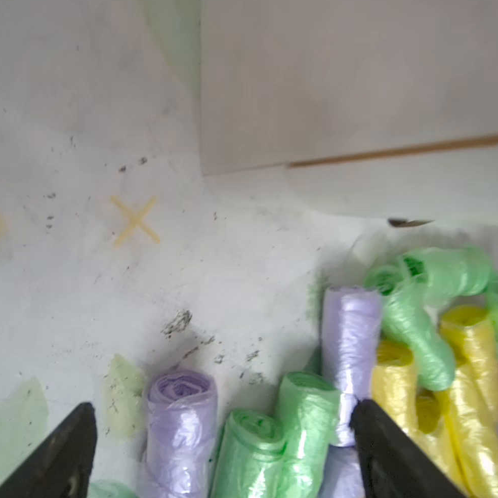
**Starting from the centre of the picture, which direction leads away from the yellow roll at (471,428), right or left? Return JSON.**
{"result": "left"}

**If the gripper moved left, as seen from its wrist camera, would that carry it toward the yellow roll at (471,428)? Return JSON.**
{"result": "no"}

**With only the camera's flash as light, would the lilac roll at (181,392) receive less flash light than the yellow roll at (471,428)? Return JSON.**
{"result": "no"}

